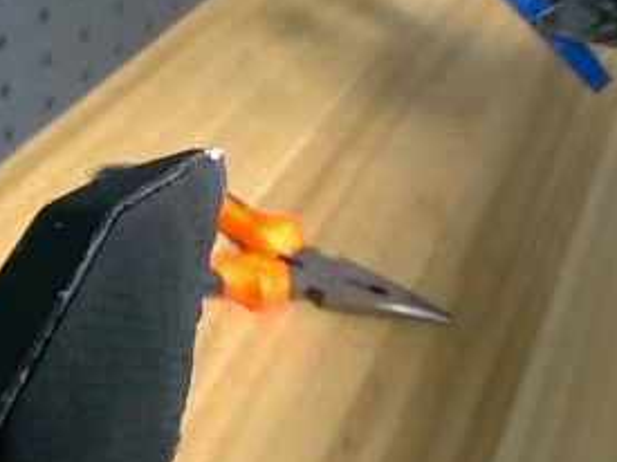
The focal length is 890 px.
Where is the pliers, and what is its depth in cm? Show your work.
Location: (274, 270)
Opposite edges: (237, 249), (449, 316)
Apparent size = sqrt((449 - 237)^2 + (316 - 249)^2) = 222 px
Actual size: about 9.0 cm
Distance from the camera = focal length * actual size / apparent size = 890 * 9.0 / 222 = 36.1 cm
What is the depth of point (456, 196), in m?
0.424
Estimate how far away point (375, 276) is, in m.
0.365
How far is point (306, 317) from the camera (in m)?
0.352
